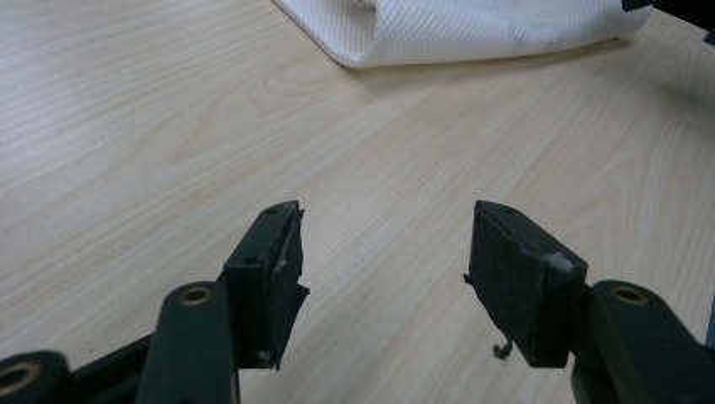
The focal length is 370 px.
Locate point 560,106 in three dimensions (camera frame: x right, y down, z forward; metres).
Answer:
(0.153, -0.072, 0.275)

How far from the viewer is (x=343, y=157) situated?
204 mm

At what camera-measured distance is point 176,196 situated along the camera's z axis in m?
0.17

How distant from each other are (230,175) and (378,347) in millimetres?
108

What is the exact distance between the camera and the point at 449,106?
0.25 meters

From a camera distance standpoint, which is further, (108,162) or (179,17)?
(179,17)

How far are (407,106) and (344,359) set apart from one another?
0.537ft

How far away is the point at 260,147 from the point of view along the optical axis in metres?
0.20

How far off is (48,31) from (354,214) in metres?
0.22

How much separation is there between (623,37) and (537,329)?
437mm

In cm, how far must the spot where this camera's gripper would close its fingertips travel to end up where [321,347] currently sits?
6.1

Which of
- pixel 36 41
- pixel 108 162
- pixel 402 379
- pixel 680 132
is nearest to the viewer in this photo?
pixel 402 379

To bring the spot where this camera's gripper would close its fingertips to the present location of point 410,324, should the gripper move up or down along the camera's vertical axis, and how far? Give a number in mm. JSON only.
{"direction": "down", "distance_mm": 44}

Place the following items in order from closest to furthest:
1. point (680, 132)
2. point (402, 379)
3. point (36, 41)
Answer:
point (402, 379)
point (36, 41)
point (680, 132)

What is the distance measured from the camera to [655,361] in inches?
2.01

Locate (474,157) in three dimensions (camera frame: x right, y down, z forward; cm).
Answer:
(7.2, -2.8, 22.5)

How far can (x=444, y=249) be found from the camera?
0.18 meters

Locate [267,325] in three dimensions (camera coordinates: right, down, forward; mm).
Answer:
(-18, 24, 71)

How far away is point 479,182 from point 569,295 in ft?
0.49

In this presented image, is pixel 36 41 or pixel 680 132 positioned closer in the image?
pixel 36 41

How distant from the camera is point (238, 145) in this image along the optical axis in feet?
0.64

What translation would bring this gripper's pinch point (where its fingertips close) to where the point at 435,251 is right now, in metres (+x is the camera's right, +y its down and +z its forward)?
(0.028, 0.017, 0.064)

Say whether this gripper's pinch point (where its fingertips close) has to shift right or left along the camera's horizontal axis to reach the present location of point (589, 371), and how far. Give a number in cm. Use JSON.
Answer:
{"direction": "right", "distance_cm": 3.2}

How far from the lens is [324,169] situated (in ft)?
0.64

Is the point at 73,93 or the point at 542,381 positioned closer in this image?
the point at 542,381

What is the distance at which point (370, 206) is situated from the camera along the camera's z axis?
0.613ft

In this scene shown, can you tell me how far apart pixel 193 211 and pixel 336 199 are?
0.07 meters
